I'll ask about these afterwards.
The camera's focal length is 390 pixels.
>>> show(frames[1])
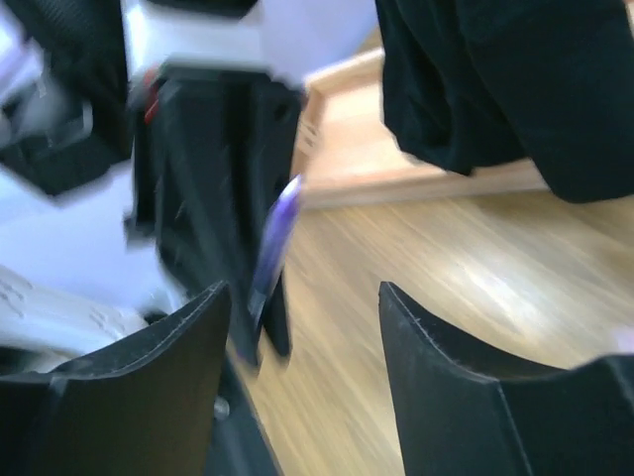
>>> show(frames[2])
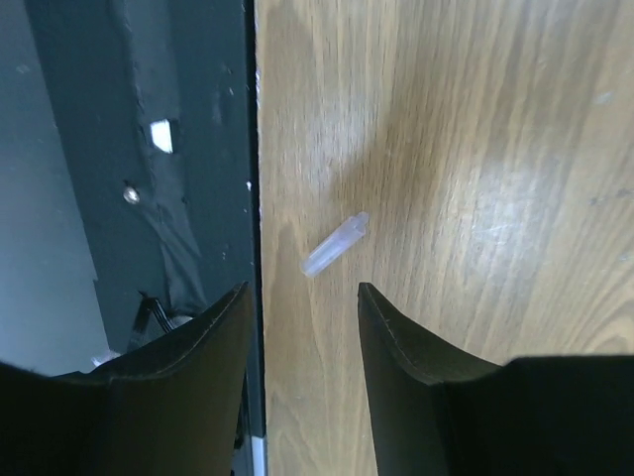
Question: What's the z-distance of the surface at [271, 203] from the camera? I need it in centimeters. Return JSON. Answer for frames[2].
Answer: {"estimate_cm": 21.0}

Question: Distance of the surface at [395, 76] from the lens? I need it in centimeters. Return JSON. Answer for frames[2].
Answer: {"estimate_cm": 16.6}

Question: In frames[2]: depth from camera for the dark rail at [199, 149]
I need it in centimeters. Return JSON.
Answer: {"estimate_cm": 20.8}

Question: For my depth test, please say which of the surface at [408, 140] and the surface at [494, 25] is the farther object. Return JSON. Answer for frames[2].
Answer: {"estimate": "surface at [408, 140]"}

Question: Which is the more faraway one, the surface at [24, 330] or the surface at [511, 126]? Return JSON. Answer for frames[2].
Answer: {"estimate": "surface at [24, 330]"}

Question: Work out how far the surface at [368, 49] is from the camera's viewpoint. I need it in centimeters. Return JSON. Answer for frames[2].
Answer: {"estimate_cm": 16.4}

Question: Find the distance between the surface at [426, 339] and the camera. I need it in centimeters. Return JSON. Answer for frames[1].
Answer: {"estimate_cm": 8.9}

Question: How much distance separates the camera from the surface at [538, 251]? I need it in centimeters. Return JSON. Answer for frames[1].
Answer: {"estimate_cm": 38.6}

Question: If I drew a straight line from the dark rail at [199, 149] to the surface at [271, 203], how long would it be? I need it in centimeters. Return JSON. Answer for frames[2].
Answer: {"estimate_cm": 4.9}

